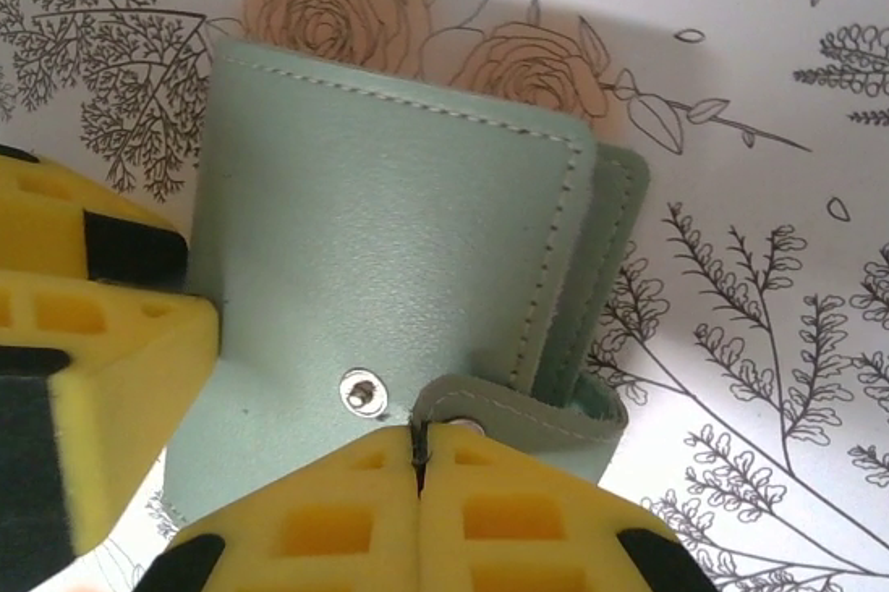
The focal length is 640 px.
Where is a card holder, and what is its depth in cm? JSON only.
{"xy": [412, 235], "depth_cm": 9.7}
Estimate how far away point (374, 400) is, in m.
0.105
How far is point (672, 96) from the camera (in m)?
0.104
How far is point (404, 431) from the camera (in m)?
0.087
